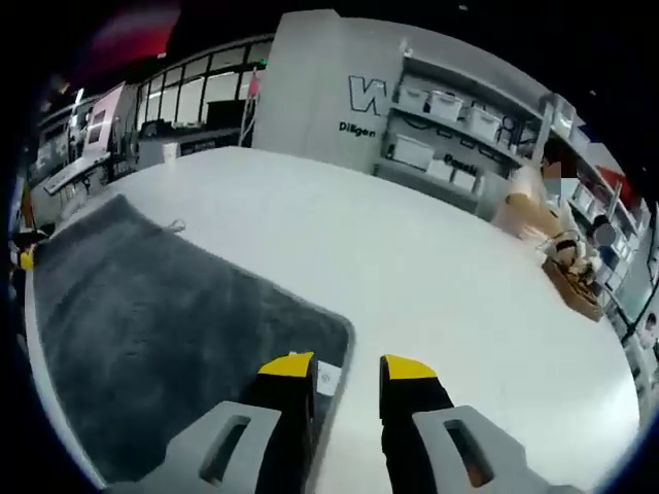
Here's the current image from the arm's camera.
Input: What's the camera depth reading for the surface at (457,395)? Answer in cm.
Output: 18.0 cm
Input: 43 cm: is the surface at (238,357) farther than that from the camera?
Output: No
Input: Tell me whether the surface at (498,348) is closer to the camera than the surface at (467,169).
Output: Yes
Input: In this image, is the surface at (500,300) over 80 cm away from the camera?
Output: No
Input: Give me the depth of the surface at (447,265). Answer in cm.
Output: 40.9 cm
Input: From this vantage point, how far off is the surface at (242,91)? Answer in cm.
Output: 270.0 cm
